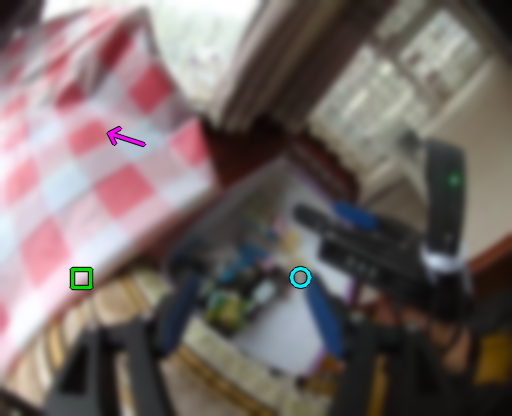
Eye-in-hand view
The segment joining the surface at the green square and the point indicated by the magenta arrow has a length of 0.189 metres.
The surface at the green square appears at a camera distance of 0.115 metres.
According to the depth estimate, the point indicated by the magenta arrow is 0.204 metres from the camera.
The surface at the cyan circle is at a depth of 0.372 metres.
